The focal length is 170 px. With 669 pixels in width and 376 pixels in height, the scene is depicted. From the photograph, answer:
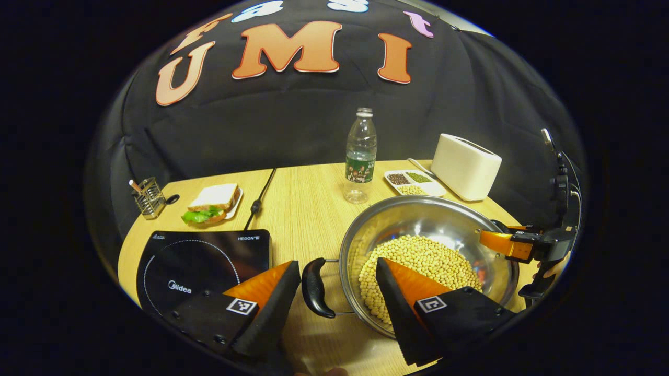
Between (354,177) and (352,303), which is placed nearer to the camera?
(352,303)

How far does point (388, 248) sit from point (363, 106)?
497 millimetres

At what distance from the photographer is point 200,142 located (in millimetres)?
465

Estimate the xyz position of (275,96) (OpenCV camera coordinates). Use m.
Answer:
(-0.190, -0.345, 0.448)

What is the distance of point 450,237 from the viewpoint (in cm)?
23.2

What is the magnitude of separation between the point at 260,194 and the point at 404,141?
22.53 inches

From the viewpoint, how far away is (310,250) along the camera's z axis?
0.256m

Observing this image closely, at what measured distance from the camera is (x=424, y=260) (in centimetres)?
20.6

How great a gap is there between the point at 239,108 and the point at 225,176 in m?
0.273

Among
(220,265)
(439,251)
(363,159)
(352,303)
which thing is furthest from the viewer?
(363,159)

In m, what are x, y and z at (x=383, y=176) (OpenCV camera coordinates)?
(0.150, -0.041, 0.483)

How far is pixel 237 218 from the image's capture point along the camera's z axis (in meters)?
0.314

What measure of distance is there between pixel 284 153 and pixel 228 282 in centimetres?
50.9

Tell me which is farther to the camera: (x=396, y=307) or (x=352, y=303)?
(x=352, y=303)

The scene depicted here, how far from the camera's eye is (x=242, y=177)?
484 mm

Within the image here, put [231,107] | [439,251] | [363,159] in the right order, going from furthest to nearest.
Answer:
[231,107], [363,159], [439,251]

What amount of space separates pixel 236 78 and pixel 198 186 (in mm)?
435

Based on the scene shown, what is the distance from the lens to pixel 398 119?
54.8cm

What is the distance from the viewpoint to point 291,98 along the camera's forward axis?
45.8 cm

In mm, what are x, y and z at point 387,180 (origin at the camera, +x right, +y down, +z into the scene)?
(152, -27, 461)

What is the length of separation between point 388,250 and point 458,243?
0.445 feet

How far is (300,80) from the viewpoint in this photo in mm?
423

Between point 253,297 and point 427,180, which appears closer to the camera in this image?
point 253,297
